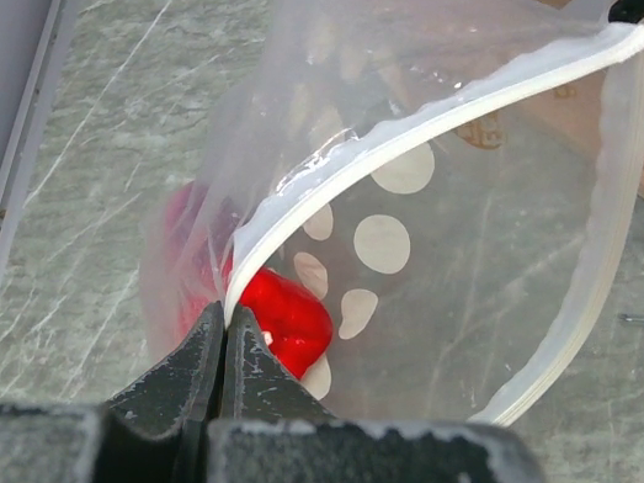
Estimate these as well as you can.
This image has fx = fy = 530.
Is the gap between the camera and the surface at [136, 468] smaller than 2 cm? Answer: No.
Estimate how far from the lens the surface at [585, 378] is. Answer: 35.4 cm.
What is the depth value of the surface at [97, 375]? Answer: 36.5 cm.
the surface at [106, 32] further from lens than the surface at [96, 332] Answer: Yes.
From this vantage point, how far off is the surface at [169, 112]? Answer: 46.5 cm.
